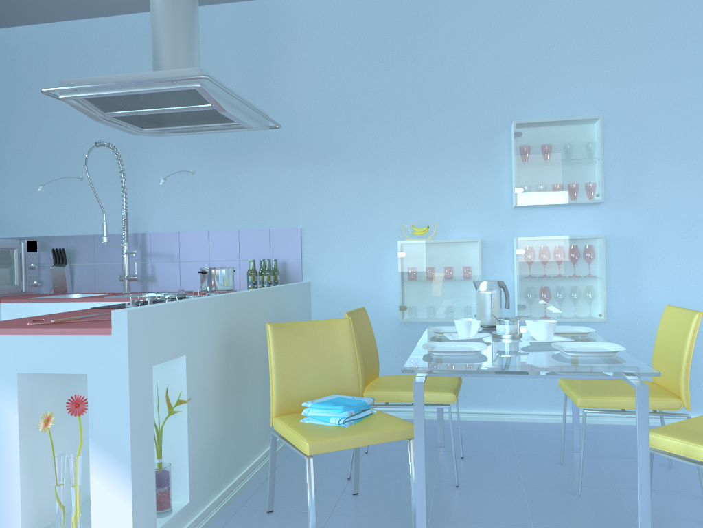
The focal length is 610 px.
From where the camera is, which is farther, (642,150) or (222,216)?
(222,216)

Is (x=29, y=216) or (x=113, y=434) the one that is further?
(x=29, y=216)

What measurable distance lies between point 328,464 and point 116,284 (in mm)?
1931

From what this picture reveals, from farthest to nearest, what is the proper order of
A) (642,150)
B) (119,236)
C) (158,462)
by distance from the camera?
(119,236), (642,150), (158,462)

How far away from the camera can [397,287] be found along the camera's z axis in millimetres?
3528

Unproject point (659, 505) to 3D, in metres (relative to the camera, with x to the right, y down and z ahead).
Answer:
(1.13, 0.88, 2.23)

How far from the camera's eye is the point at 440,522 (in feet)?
6.98

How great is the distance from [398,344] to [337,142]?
48.5 inches

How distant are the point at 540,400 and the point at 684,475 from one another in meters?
0.93

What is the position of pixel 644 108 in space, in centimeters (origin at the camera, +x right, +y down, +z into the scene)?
(157, -83, 326)

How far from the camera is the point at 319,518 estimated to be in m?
2.19

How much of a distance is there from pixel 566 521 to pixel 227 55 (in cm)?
308

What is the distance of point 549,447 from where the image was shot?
292 cm

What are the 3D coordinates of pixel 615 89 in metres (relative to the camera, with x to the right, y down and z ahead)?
(1.42, -0.94, 3.29)

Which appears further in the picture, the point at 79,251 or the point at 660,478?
the point at 79,251

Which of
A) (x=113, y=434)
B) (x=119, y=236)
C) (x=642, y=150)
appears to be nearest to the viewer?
(x=113, y=434)

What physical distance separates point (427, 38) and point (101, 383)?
8.69ft

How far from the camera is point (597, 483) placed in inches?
96.7

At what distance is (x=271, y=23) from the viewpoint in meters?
3.65

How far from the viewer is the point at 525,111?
3378 mm

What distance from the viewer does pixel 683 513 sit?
2154 millimetres

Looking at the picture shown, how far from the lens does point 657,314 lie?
3260 millimetres

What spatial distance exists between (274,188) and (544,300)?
5.51 feet
